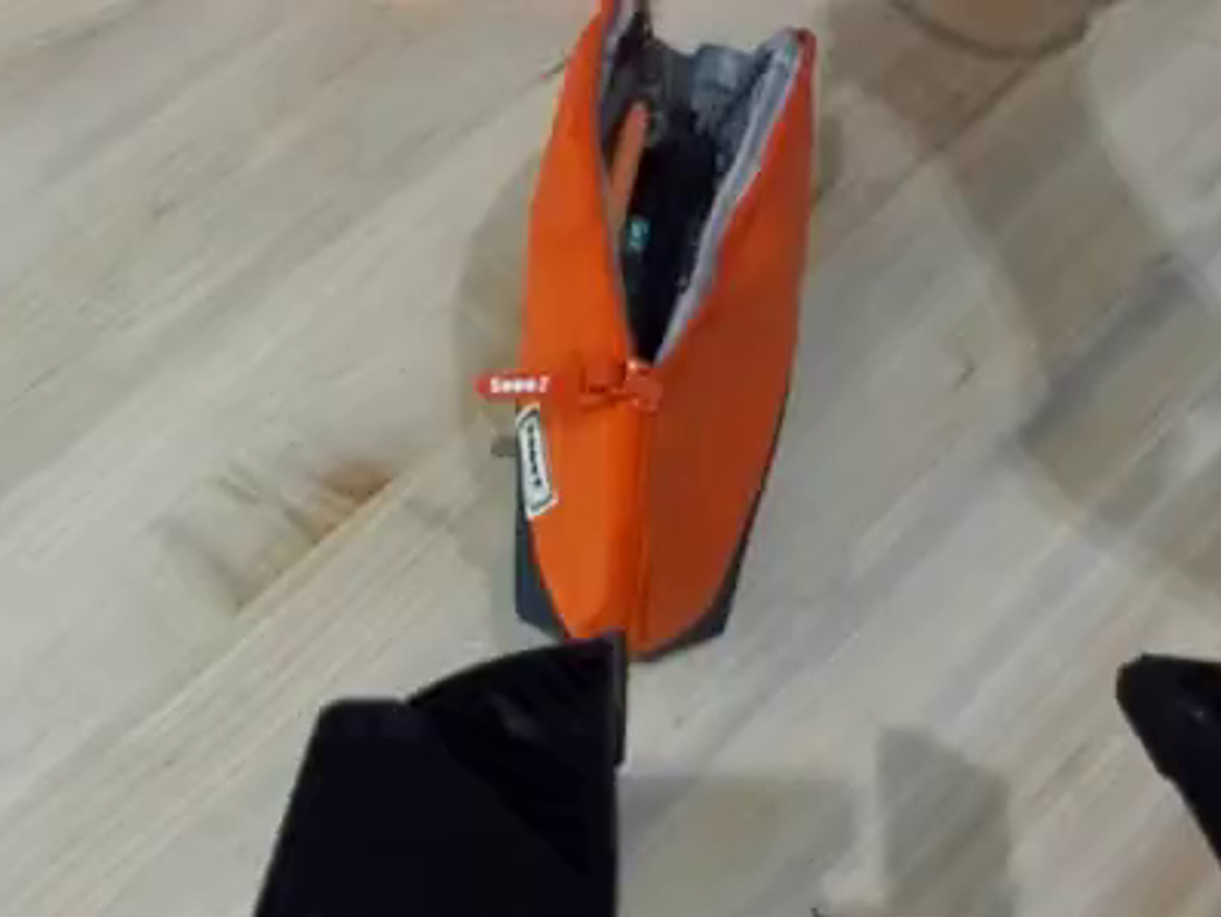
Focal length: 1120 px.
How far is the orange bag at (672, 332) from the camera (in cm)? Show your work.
True span: about 9.8 cm
Edges: (526, 299), (793, 359)
Span in pixels = sqrt((793 - 526)^2 + (359 - 299)^2) = 274 px
Depth = focal length * true span / span in pixels = 1120 * 9.8 / 274 = 40.1 cm
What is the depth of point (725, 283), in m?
0.357
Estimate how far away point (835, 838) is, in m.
0.398
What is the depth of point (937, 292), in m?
0.455
